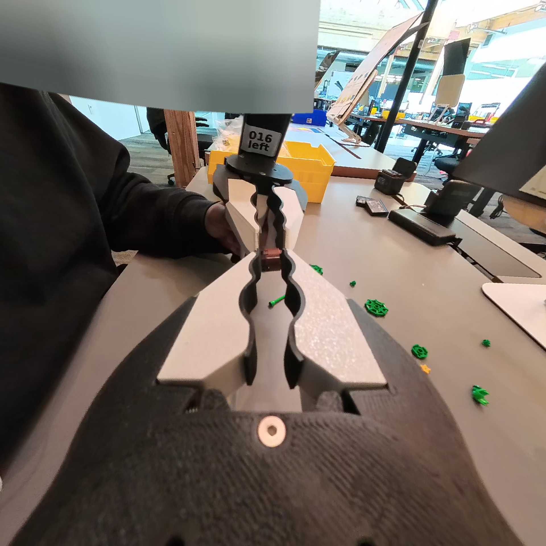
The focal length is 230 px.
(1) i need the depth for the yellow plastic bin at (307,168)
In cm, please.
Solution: 52.1 centimetres
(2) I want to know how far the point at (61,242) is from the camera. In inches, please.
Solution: 9.0 inches
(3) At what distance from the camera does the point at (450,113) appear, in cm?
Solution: 227.6 centimetres
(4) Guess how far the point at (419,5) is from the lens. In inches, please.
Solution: 172.1 inches
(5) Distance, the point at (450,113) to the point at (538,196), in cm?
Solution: 290.7 centimetres
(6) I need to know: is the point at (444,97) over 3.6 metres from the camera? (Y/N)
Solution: N
